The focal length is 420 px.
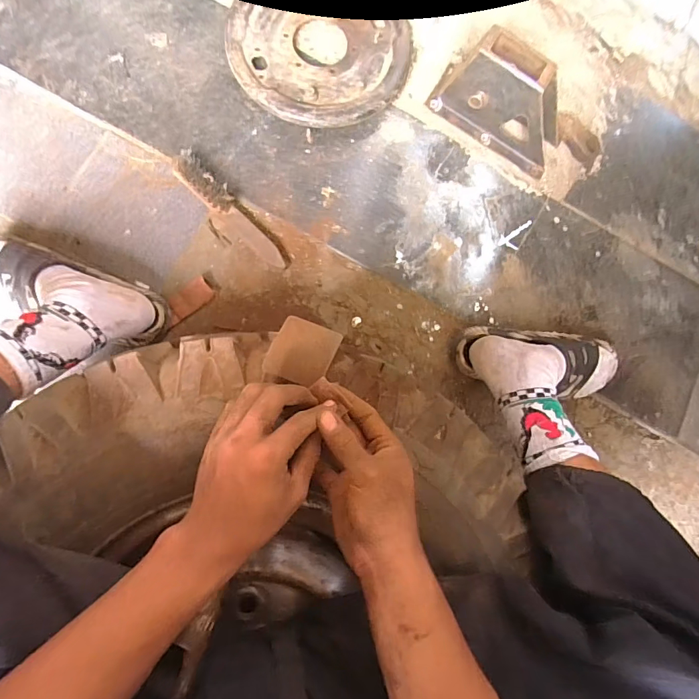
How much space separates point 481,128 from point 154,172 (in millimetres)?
539

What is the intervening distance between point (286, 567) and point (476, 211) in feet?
2.00

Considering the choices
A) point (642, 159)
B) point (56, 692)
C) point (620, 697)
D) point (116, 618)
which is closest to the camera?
point (56, 692)

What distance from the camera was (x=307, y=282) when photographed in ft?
2.21

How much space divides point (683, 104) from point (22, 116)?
111.4 cm

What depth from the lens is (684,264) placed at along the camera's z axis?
29.92 inches

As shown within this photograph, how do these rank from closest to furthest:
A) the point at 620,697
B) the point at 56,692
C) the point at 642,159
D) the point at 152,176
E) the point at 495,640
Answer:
the point at 56,692, the point at 620,697, the point at 495,640, the point at 152,176, the point at 642,159

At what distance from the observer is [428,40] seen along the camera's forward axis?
0.72 meters

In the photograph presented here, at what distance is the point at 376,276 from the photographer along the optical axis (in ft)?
2.27

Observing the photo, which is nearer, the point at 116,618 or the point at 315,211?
the point at 116,618

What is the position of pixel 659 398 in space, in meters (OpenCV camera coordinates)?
(0.531, 0.084, 0.727)

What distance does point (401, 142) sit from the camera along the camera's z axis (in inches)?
27.97

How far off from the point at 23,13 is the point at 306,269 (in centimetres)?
55.2

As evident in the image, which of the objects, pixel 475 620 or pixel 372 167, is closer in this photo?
pixel 475 620

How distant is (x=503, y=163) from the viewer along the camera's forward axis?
28.86 inches

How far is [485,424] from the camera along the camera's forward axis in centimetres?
69.9

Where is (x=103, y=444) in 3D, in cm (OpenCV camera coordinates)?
(-24.8, 9.6, 42.8)

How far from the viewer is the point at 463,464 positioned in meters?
0.49

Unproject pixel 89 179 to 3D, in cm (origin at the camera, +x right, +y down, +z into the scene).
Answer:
(-38.8, -25.3, 63.3)

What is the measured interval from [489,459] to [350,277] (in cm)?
35.2

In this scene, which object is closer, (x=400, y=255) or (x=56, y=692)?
(x=56, y=692)

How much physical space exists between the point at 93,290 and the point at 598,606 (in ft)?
2.12

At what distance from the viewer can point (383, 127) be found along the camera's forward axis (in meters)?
0.71
